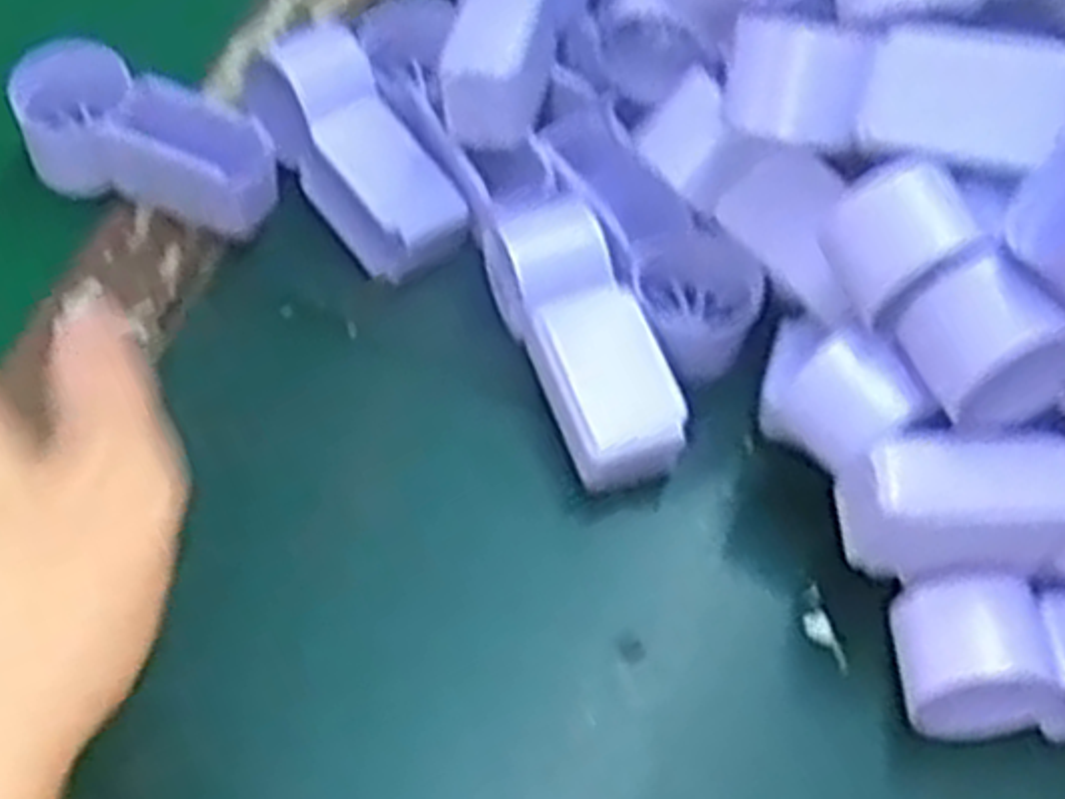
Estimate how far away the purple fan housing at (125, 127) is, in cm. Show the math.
Edge pixels: (7, 81), (272, 210)
Physical span ≈ 9.9 cm
Span in pixels = √((272 − 7)² + (210 − 81)²) = 295 px
Focal length ≈ 1550 px
Depth = focal length × physical span ÷ span in pixels = 1550 × 9.9 ÷ 295 = 52.0 cm
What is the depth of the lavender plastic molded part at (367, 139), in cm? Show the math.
Edge pixels: (278, 40), (428, 265)
Physical span ≈ 9.0 cm
Span in pixels = √((428 − 278)² + (265 − 40)²) = 270 px
Depth = focal length × physical span ÷ span in pixels = 1550 × 9.0 ÷ 270 = 51.7 cm
